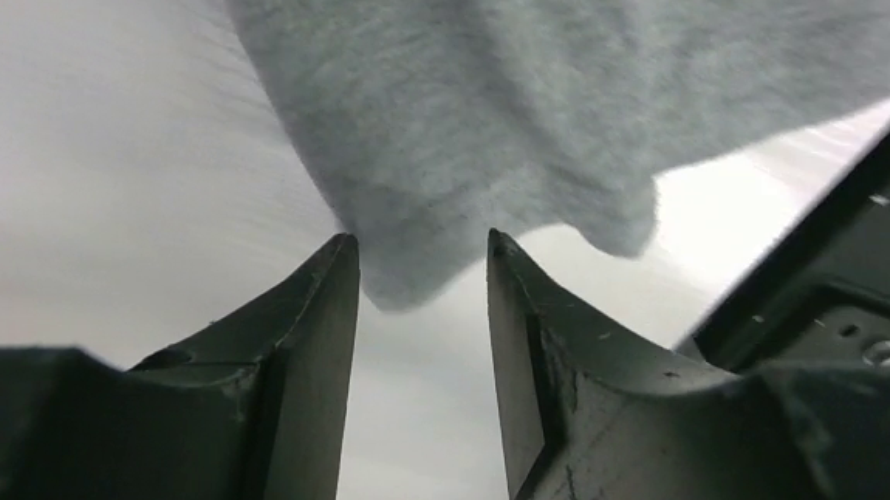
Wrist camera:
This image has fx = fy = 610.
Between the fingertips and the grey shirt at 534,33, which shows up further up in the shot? In the shot, the grey shirt at 534,33 appears further up.
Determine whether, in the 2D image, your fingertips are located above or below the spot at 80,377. In the 2D image, the fingertips are above the spot at 80,377.
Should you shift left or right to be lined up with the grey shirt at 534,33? Right, no doubt.
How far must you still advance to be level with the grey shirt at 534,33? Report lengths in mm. About 42 mm along the axis.
